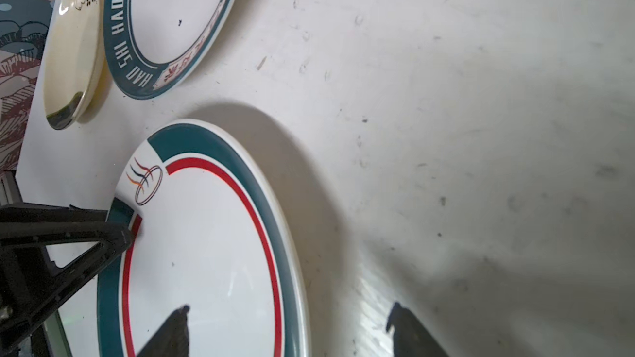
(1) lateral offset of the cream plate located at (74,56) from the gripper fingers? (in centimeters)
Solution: 23.7cm to the left
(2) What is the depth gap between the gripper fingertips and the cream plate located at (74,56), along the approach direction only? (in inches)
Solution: 11.5in
